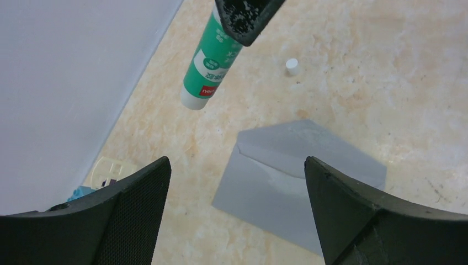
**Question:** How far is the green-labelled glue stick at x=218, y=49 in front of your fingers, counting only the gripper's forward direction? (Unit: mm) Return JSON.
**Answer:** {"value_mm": 15}

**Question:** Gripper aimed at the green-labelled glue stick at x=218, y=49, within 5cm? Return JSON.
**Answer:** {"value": false}

